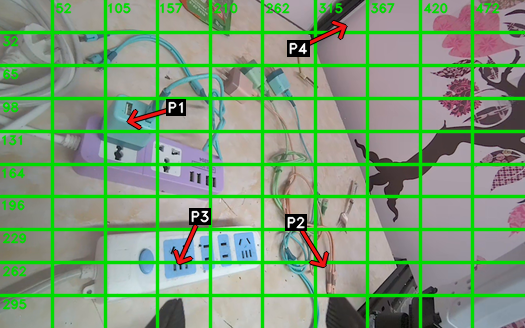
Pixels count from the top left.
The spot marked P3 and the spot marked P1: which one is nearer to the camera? the spot marked P1
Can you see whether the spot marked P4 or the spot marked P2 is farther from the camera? the spot marked P4
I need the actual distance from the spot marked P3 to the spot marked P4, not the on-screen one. 86.7 cm
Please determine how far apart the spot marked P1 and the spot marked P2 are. 39.9 cm
